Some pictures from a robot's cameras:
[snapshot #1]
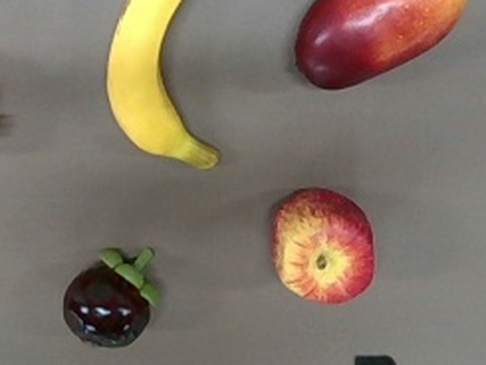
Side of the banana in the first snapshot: left.
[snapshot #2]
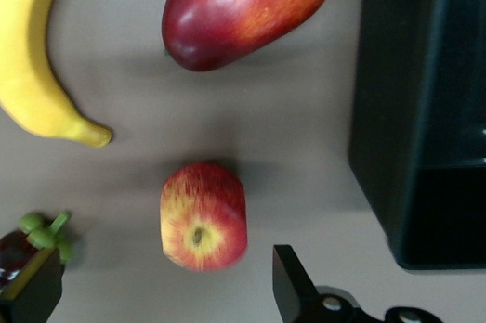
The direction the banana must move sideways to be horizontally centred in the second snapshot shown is right.
